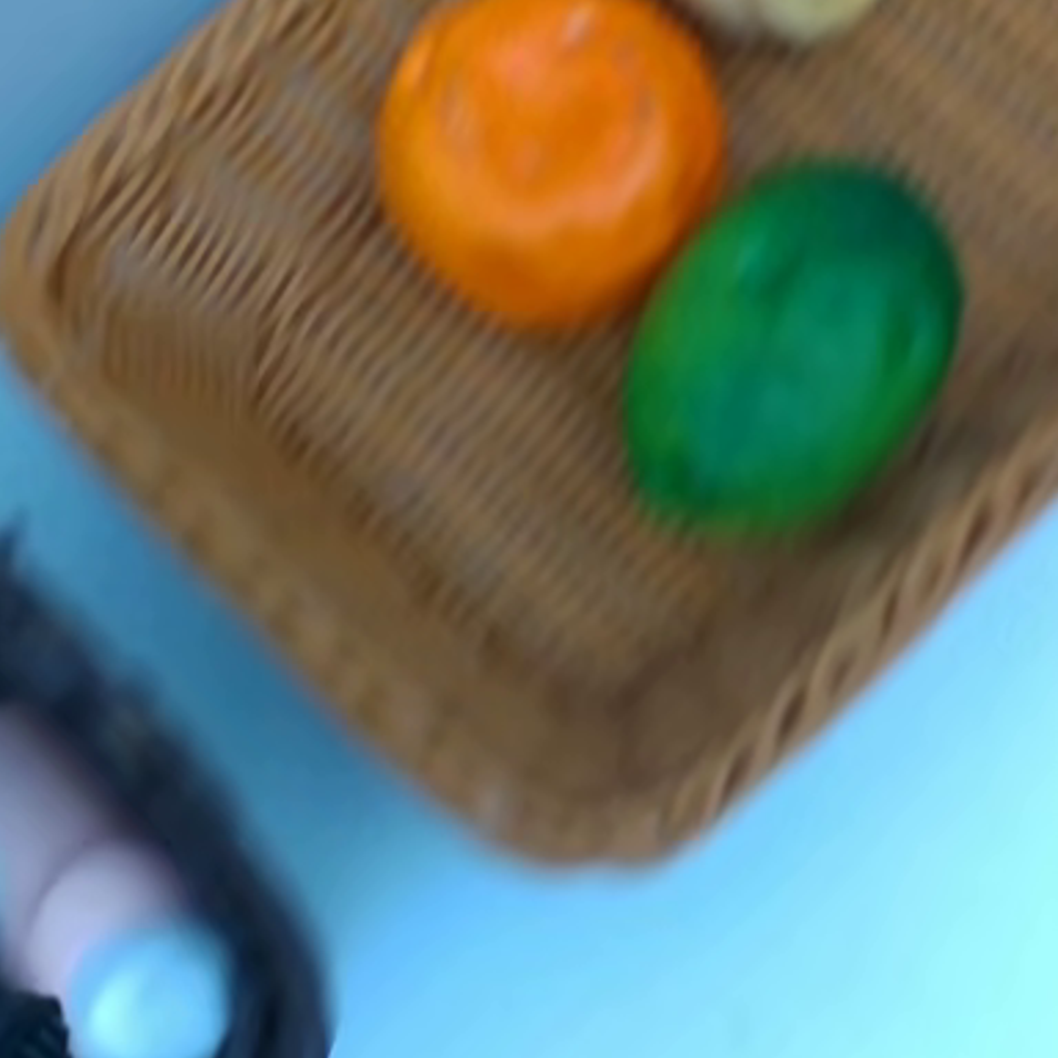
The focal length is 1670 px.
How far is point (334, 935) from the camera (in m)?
0.38
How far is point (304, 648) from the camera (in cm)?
32.5
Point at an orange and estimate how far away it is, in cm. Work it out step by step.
Location: (552, 136)
Endpoints: (416, 38), (676, 246)
Size in the image = sqrt((676 - 416)^2 + (246 - 38)^2) = 333 px
Physical size ≈ 6.8 cm
Distance = focal length * physical size / size in the image = 1670 * 6.8 / 333 = 34.1 cm
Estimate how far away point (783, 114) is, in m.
0.38
